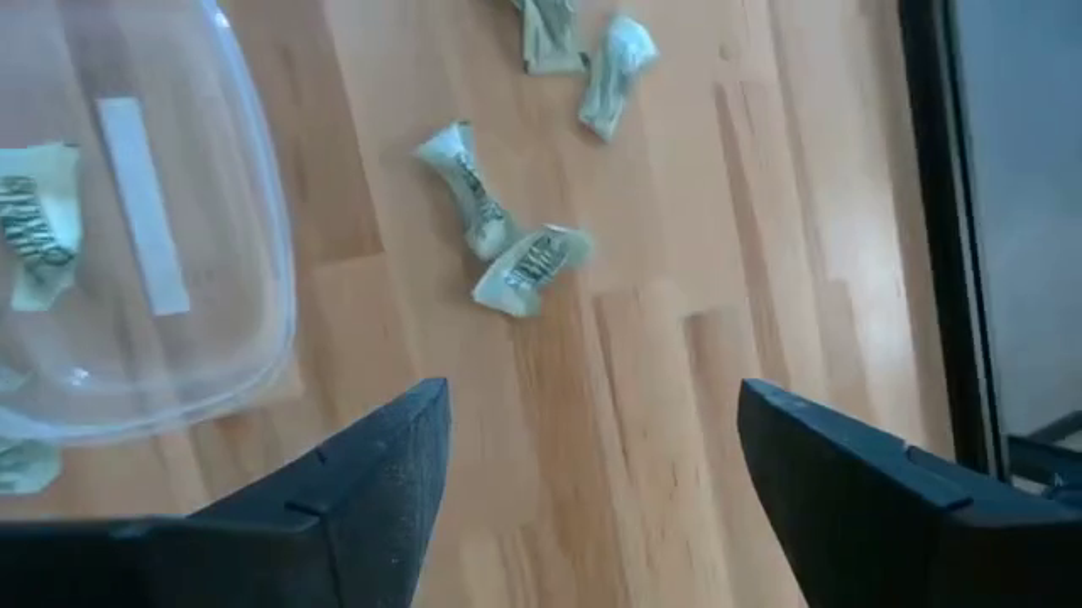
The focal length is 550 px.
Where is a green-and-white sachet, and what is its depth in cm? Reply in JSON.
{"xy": [34, 220], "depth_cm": 18.3}
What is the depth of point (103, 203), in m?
0.196
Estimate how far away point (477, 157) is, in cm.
24.1
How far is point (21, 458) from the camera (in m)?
0.182
